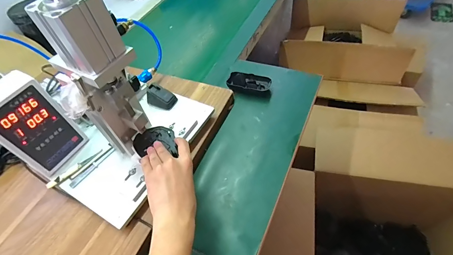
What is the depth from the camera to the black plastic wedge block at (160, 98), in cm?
60.3
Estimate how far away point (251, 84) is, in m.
0.658
